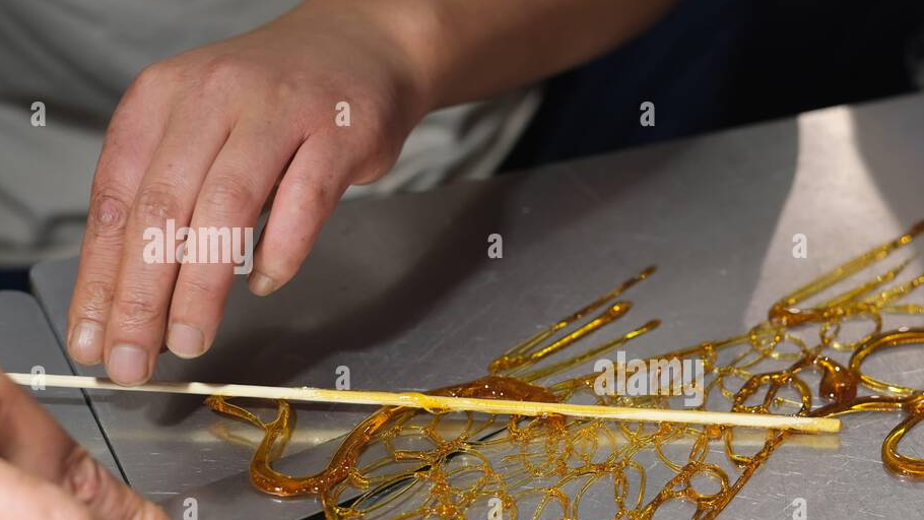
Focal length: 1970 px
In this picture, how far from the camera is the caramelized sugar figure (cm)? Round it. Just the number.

59

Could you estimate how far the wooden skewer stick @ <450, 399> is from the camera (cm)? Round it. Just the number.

59

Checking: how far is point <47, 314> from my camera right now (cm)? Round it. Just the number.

64

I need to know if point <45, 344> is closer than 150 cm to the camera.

Yes

